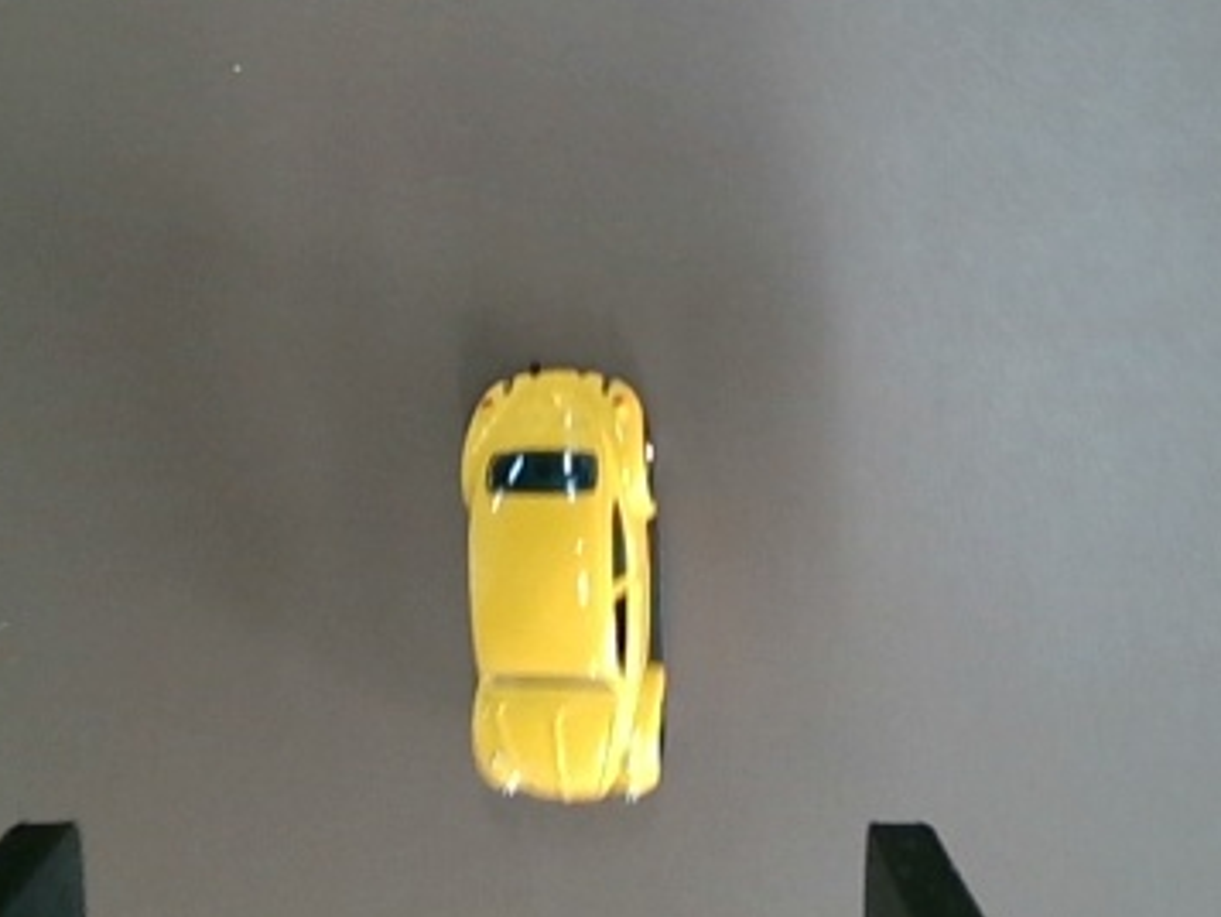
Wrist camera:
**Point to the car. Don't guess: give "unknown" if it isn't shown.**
(566,627)

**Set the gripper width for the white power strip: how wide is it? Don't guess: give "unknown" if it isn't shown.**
unknown

